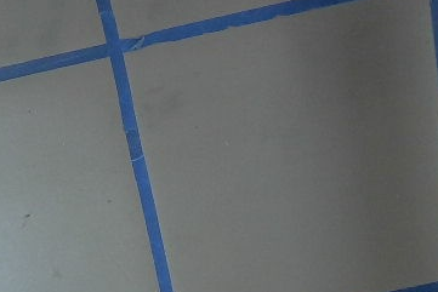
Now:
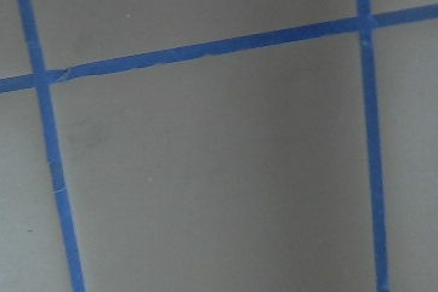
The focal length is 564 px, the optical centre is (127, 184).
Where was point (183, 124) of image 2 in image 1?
[258, 85]
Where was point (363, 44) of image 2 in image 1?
out of view
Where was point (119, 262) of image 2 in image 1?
[198, 228]
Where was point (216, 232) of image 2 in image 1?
[294, 192]
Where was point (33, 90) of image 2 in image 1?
[107, 60]
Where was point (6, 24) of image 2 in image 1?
out of view
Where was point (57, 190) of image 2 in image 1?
[135, 159]
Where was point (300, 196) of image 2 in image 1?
[376, 152]
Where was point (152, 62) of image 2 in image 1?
[224, 25]
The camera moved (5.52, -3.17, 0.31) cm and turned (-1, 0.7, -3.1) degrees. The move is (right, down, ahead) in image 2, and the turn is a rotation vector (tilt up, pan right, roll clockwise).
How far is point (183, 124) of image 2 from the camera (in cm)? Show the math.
Same point in image 1: (258, 85)
Lens distortion: small
With the camera's turn undone = (258, 85) rotated by (1, -0.7, 3.1) degrees = (257, 82)
Shift in x = 257 - 183 = 74 px
Pixels from centre = 257 - 127 = 130 px
Depth = (focal length · move right - pixels from centre · move ahead) / shift = (564 · 5.52 - 130 · 0.31) / 74 = (3113.28 - 40.3) / 74 = 3072.98 / 74 = 41.5 cm
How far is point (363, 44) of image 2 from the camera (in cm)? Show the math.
Same point in image 1: out of view, so can't triangulate
Depth by eye ≈ 40.9 cm
